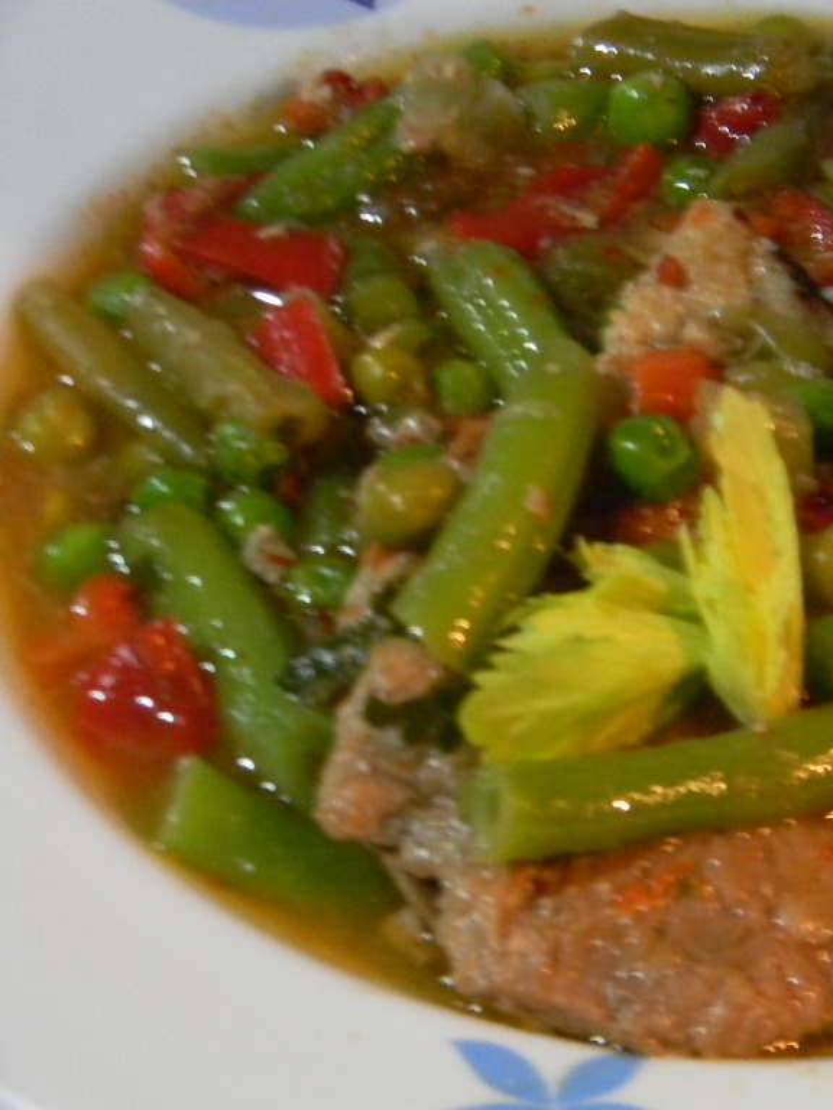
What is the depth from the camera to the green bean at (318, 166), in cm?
39.6
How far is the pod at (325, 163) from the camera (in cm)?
39.6
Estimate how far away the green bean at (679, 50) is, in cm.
39.7
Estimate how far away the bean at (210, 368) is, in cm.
37.8
